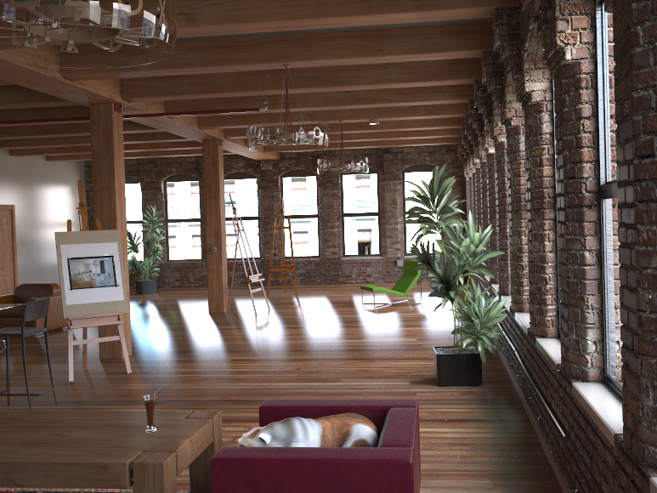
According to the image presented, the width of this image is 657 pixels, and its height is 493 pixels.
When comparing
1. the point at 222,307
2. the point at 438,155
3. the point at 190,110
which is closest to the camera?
the point at 190,110

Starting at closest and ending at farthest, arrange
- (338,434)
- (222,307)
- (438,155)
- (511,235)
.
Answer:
(338,434) < (511,235) < (222,307) < (438,155)

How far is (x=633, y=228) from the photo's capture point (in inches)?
105

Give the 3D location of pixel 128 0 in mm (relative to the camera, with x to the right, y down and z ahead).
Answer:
(-725, -894, 2735)

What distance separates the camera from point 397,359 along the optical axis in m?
8.51

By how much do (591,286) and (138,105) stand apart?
703 centimetres

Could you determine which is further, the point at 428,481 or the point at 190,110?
the point at 190,110

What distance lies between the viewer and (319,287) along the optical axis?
17.9 meters

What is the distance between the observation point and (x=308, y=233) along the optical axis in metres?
18.3

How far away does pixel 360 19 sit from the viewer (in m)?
5.76

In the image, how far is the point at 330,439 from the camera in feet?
12.1

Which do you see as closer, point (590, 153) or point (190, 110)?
point (590, 153)

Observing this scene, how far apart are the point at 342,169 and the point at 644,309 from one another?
8.83 meters

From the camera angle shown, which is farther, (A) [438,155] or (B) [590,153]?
(A) [438,155]

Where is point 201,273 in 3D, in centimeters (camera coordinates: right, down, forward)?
(-312, 65, 1854)

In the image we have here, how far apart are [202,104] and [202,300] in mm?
6322

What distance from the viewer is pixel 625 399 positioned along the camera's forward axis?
2861 mm

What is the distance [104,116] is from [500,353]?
542 centimetres

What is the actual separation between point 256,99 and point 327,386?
462 cm

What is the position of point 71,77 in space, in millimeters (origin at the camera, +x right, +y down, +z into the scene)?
(-2601, -1711, 7657)

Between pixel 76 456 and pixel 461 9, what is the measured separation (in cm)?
404

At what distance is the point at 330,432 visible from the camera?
3712mm

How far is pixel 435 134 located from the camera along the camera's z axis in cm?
1427
